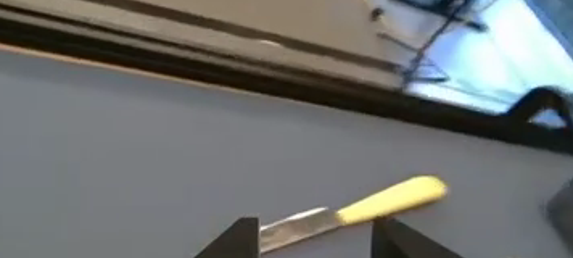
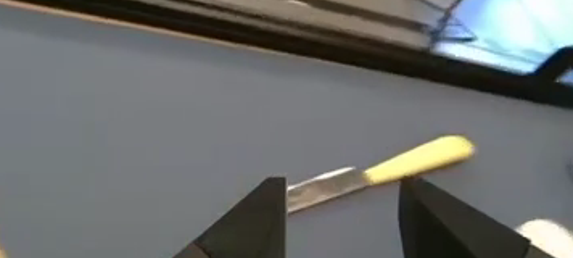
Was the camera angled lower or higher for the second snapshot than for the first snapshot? Lower.
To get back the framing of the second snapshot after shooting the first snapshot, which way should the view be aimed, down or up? Down.
